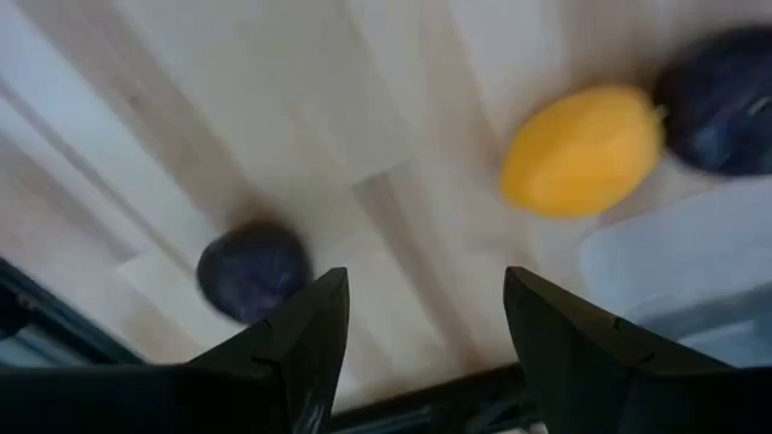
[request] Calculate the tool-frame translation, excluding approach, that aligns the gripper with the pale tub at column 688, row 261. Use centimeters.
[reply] To center the pale tub at column 688, row 261 on the tool axis, the gripper moves 19.5 cm to the right and 6.5 cm down.
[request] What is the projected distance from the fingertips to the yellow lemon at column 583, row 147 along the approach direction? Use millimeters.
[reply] Roughly 77 mm ahead of the tips.
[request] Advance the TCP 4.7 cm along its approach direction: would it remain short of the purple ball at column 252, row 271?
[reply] Yes
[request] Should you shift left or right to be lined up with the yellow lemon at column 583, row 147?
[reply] It's right for the yellow lemon at column 583, row 147.
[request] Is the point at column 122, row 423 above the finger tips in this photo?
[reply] No.
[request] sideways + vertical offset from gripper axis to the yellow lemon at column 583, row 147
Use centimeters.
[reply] It's 7.5 cm to the right and 2.5 cm up.
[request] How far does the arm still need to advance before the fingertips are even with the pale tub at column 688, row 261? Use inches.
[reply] Something like 5.7 in.
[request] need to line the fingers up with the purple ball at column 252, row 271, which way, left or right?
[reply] Left, as far as I can tell.
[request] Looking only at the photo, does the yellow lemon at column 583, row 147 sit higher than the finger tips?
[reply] Yes.
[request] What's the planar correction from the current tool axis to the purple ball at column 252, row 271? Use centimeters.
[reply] The in-plane displacement from the gripper axis to the purple ball at column 252, row 271 amounts to 8.4 cm to the left and 4.4 cm down.
